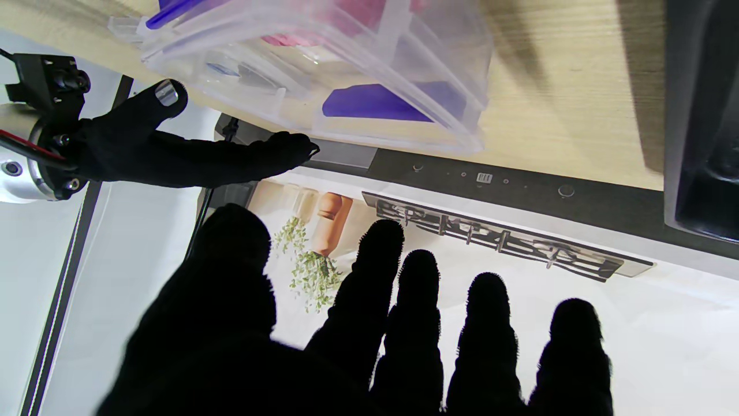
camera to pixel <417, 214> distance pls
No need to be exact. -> roughly 609 millimetres
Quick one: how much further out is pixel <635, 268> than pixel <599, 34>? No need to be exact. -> roughly 268 millimetres
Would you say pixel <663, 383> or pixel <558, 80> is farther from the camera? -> pixel <663, 383>
